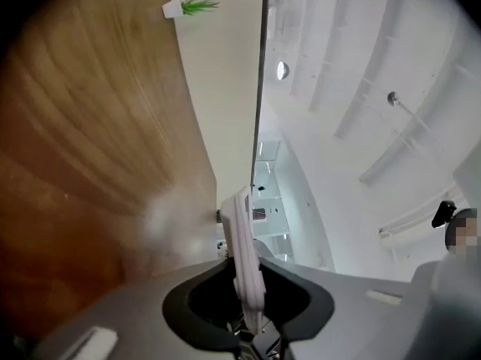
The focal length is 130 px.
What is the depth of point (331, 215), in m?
2.06
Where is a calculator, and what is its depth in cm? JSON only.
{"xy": [245, 254], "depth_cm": 9.0}
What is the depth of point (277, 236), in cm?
396.6
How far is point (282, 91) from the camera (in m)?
3.64
